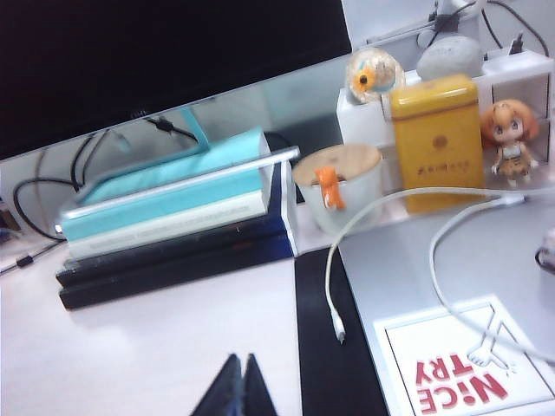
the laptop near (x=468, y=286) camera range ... 31.3 cm
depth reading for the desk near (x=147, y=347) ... 39.4 cm
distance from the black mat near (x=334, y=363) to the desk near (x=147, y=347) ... 19.6 cm
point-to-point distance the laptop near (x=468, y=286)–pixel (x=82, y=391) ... 35.1 cm
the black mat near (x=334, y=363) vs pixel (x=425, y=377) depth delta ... 5.0 cm
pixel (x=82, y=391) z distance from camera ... 36.4 cm
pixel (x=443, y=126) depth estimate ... 40.8 cm
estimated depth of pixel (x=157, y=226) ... 48.4 cm
